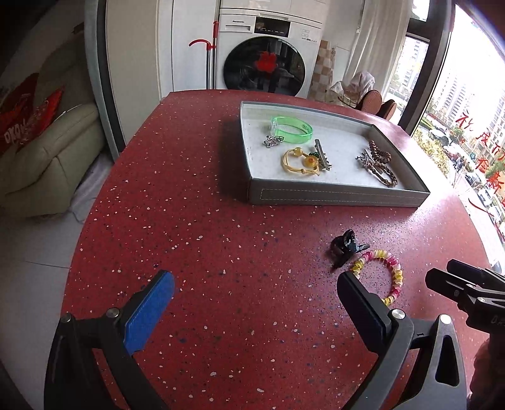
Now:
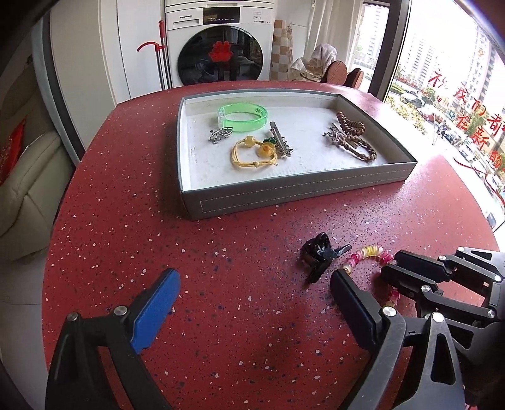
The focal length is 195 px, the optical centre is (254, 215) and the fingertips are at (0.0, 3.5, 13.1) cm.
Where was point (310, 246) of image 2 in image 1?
[339, 240]
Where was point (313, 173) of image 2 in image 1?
[349, 186]
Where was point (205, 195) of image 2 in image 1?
[268, 184]
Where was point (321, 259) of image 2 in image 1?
[346, 251]
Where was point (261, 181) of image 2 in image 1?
[309, 183]
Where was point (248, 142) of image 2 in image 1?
[296, 152]
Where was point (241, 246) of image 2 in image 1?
[286, 231]
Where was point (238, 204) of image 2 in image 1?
[288, 198]
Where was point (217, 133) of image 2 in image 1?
[271, 139]
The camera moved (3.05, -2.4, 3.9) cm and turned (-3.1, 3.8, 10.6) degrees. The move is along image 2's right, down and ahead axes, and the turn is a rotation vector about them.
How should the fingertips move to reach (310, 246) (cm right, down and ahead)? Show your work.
Match in image 1: (339, 240)
Lens distortion: small
With the camera's turn undone = (339, 240) rotated by (3.1, -3.8, -10.6) degrees = (326, 214)
Shift in y = 214 - 246 = -32 px
Pixels from centre = 214 - 215 = -1 px
Depth = (focal length * move down - pixels from centre * move ahead) / shift = (195 * (-2.4) - (-1) * 3.9) / (-32) = (-468 - (-3.9)) / (-32) = -464.1 / (-32) = 14.5 cm
Right of the camera ~ 4.3 cm
Down from the camera ~ 2.4 cm
Offset = (right, down, depth) - fingertips = (4.3, 2.4, 14.5) - (0.0, 3.5, 13.1) = (4.3, -1.1, 1.4) cm
Is that point where the fingertips would close? no
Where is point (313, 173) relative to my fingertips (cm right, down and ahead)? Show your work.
Match in image 1: (349, 186)
Lens distortion: too large to triangulate
Estimated depth ~ 15.3 cm
Right of the camera ~ 4.9 cm
Down from the camera ~ -3.5 cm
Offset = (right, down, depth) - fingertips = (4.9, -3.5, 15.3) - (0.0, 3.5, 13.1) = (4.9, -7.0, 2.2) cm
Is that point where the fingertips would close? no
